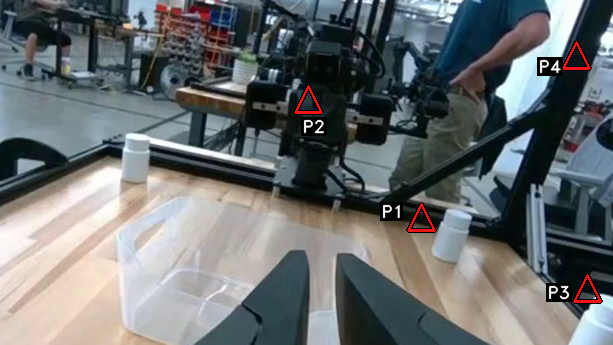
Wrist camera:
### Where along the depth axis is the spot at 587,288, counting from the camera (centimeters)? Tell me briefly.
Close to 79.3 centimetres.

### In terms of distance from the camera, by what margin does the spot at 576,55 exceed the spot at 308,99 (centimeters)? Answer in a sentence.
It's 13.3 centimetres deeper.

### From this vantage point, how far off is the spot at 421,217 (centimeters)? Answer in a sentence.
The spot at 421,217 sits about 77.6 centimetres away.

